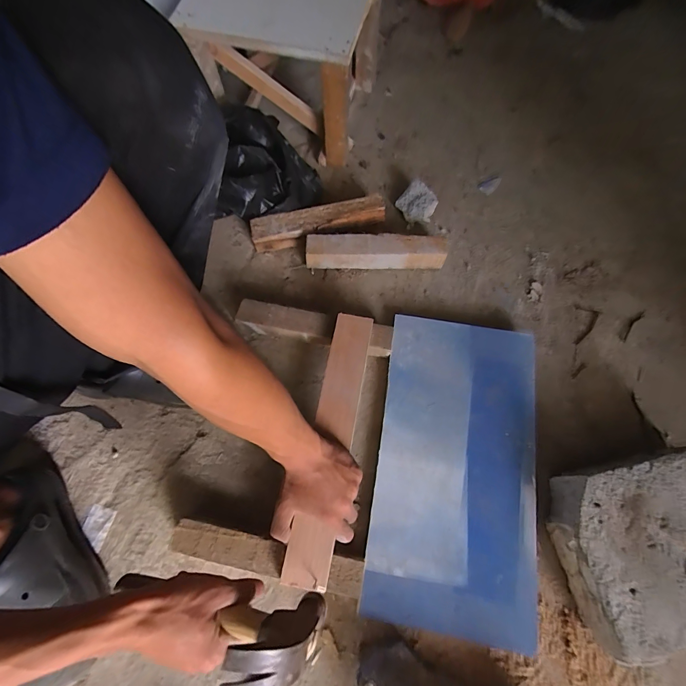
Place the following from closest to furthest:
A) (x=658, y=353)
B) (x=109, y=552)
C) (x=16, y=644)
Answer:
1. (x=16, y=644)
2. (x=109, y=552)
3. (x=658, y=353)

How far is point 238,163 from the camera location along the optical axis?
551 millimetres

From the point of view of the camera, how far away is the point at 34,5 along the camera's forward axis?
16.2cm

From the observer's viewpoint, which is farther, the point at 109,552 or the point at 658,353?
the point at 658,353

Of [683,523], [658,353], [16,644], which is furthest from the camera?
[658,353]

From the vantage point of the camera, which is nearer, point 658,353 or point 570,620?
point 570,620

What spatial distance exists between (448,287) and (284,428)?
418mm

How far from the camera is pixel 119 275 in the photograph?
0.617ft

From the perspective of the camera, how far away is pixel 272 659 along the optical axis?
267 millimetres

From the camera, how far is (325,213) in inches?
24.08

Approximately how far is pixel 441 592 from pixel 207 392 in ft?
1.339

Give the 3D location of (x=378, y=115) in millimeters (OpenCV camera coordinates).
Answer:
(78, -498, 745)

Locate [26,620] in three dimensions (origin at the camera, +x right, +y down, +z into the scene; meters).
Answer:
(-0.240, 0.211, 0.259)

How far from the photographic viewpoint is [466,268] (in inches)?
24.28

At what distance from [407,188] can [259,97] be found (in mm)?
356

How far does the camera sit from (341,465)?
429 millimetres

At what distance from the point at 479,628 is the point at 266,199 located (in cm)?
68.5

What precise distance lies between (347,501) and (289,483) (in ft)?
0.242

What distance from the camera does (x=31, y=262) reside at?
0.167m

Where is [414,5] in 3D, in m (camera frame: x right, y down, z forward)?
(0.173, -0.816, 0.823)

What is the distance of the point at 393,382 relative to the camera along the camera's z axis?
53.4cm

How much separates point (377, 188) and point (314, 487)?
0.559 metres

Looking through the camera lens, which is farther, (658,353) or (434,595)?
(658,353)
